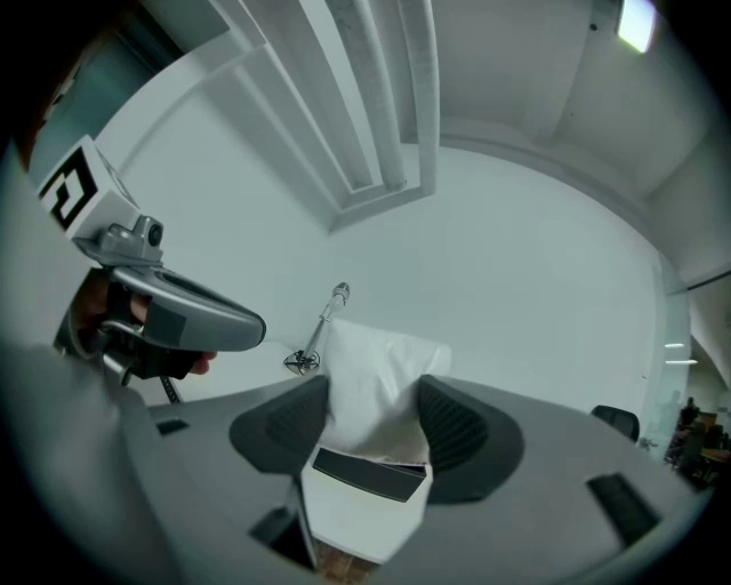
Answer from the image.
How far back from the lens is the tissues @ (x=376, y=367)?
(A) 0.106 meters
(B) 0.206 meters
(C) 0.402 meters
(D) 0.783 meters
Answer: (A)
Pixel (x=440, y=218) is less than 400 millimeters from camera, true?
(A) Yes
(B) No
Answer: (B)
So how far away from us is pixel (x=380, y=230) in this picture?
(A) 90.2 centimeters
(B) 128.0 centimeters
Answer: (A)
